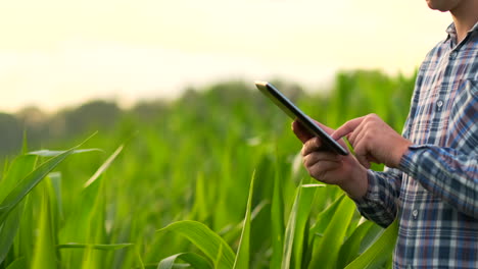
- How far is the tablet computer @ 299,116 from me, looking through this camera?
[a] 2.01 m
[b] 0.93 m
- [a] 2.01 m
- Looking at this photo, what's the depth of pixel 412,230?
[a] 3.43 m
[b] 2.14 m
[c] 1.34 m
- [b] 2.14 m
- depth from camera for pixel 442,160
[a] 1.42 m
[b] 2.00 m
- [b] 2.00 m
- What is the direct line distance between the tablet computer @ 299,116 and pixel 442,160?
[a] 0.17 m
[b] 0.27 m
- [b] 0.27 m
- how far apart pixel 444,93 and pixel 190,230
[a] 4.53 m
[b] 1.16 m
[c] 2.29 m
[d] 0.58 m
- [d] 0.58 m
- From the camera, how far is pixel 190,230?
[a] 2.25 m
[b] 4.83 m
- [a] 2.25 m
- How far from the camera would you say pixel 444,93 is?
[a] 6.01 m
[b] 2.16 m
[c] 3.60 m
- [b] 2.16 m
